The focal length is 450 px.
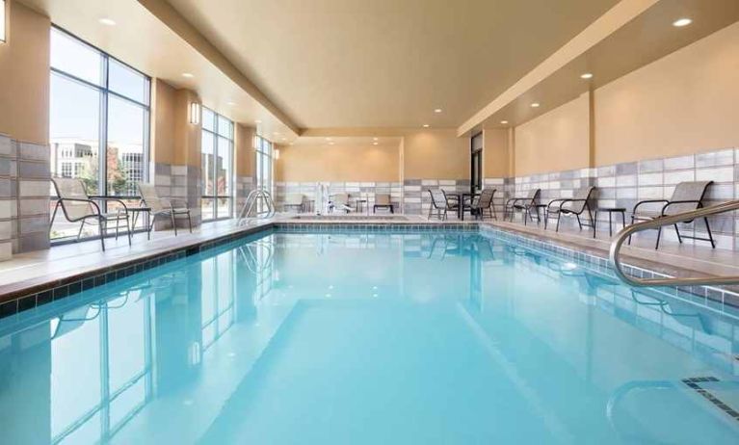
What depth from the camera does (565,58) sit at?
18.3ft

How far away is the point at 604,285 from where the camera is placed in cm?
367

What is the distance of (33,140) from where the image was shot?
14.0 feet

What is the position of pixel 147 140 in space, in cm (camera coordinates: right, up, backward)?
(-334, 124, -680)

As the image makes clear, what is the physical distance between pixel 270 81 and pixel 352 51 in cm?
209

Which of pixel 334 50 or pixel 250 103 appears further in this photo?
pixel 250 103

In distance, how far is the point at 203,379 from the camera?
1697 mm

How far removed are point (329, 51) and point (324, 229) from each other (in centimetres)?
361

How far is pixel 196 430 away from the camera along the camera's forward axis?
1.33 metres

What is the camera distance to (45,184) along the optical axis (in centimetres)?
443

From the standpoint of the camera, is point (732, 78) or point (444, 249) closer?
point (732, 78)

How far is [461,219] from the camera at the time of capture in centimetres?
969

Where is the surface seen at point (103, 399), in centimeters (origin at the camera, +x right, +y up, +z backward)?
(-91, -61, -155)

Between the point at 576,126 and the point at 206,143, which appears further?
the point at 206,143

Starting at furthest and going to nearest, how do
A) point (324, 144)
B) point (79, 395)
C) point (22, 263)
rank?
point (324, 144) → point (22, 263) → point (79, 395)

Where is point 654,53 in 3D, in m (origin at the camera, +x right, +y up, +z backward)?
(3.26, 1.93, -5.16)

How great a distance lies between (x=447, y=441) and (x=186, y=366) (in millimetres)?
1122

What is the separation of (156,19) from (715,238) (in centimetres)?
600

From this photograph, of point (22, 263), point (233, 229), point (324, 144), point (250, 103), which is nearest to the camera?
point (22, 263)

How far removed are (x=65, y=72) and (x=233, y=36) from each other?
6.17 ft

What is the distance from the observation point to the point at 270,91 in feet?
26.6

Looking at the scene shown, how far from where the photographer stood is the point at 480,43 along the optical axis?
5.56m

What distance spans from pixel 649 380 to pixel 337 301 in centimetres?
181
